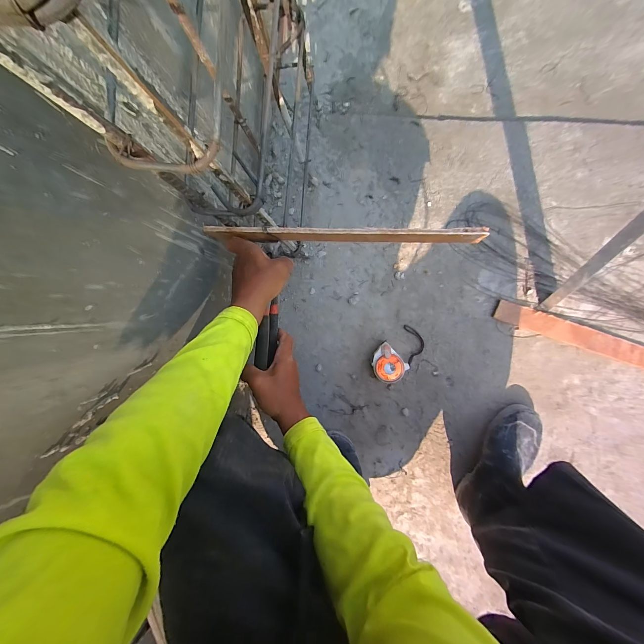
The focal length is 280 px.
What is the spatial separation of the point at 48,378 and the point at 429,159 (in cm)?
68.4

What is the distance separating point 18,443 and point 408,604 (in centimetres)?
32.1

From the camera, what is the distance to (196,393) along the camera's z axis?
0.820ft

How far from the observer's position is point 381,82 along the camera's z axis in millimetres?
605

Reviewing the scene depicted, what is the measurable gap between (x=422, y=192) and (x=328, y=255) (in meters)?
0.237

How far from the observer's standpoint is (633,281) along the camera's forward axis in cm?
53.6

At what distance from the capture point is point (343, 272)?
61.0 centimetres

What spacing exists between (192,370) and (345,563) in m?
0.239

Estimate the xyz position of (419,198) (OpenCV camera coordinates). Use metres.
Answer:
(0.205, -0.262, 0.587)

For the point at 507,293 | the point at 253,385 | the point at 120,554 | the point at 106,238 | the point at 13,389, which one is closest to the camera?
the point at 120,554

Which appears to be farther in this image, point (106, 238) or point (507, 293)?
point (507, 293)

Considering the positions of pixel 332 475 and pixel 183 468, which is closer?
pixel 183 468

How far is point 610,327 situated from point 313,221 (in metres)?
0.629

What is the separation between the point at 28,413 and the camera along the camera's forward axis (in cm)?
20.1

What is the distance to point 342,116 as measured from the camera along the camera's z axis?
0.592m

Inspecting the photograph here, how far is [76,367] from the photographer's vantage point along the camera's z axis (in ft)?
0.771

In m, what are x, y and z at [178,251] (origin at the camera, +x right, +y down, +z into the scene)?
(-0.179, -0.088, 0.347)

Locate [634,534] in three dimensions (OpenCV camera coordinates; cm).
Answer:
(33.6, 22.8, 29.9)

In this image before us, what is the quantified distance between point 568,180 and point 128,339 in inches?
30.99

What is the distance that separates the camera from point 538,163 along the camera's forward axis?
54.7 centimetres

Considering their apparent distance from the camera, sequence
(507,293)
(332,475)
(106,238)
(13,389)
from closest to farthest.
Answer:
(13,389) < (106,238) < (332,475) < (507,293)

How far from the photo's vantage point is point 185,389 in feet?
0.802

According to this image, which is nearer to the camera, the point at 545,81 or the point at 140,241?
the point at 140,241
